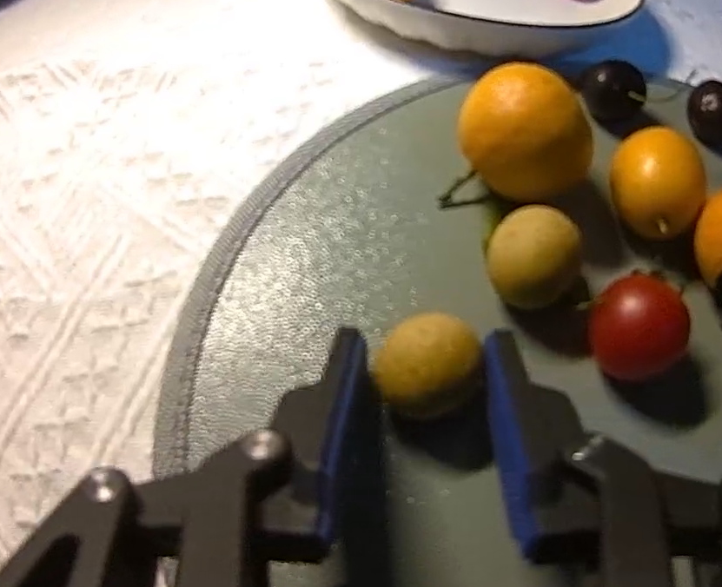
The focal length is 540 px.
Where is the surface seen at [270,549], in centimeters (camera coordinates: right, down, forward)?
(-1.4, 3.9, 7.3)

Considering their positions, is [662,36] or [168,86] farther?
[662,36]

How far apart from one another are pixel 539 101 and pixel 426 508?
11.0 cm

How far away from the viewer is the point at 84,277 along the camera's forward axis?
5.85 inches

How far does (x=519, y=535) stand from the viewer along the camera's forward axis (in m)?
0.076

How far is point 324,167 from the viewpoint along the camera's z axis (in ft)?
0.572

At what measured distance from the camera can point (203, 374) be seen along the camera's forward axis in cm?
13.3

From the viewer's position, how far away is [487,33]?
188mm

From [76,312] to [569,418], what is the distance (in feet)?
0.438

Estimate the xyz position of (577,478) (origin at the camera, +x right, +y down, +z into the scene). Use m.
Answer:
(0.033, 0.030, 0.075)

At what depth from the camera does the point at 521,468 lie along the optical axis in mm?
79

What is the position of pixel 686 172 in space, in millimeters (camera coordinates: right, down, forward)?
(98, -34, 136)

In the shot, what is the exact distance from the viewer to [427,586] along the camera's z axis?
0.106 m

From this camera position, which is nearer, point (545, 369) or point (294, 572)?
point (294, 572)

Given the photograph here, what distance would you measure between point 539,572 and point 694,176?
12.1 cm

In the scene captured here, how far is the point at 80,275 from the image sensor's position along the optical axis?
14.9 centimetres

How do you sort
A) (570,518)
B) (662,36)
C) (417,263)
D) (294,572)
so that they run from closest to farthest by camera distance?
(570,518), (294,572), (417,263), (662,36)

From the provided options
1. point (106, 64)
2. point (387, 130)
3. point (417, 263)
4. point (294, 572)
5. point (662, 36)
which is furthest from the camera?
point (662, 36)

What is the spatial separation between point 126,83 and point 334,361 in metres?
0.165

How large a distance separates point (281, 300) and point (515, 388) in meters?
0.072

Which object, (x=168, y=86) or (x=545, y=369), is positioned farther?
(x=168, y=86)

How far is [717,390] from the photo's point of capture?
12.8 cm

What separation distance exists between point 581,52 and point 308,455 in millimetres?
227
